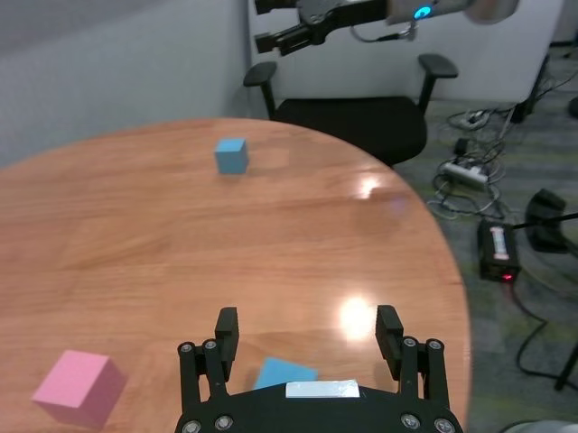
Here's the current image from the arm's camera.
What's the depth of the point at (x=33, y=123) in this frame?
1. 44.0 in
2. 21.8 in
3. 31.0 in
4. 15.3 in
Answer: 2. 21.8 in
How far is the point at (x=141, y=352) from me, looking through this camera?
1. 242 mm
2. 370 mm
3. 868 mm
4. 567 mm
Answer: 1. 242 mm
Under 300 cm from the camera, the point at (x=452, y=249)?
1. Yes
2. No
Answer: 1. Yes
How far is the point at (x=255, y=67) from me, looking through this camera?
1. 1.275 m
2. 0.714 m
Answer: 1. 1.275 m
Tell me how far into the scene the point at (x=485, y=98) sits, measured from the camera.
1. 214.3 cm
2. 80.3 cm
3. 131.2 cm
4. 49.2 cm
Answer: 3. 131.2 cm
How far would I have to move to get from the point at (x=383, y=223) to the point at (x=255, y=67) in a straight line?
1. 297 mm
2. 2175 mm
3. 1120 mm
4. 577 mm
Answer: 3. 1120 mm
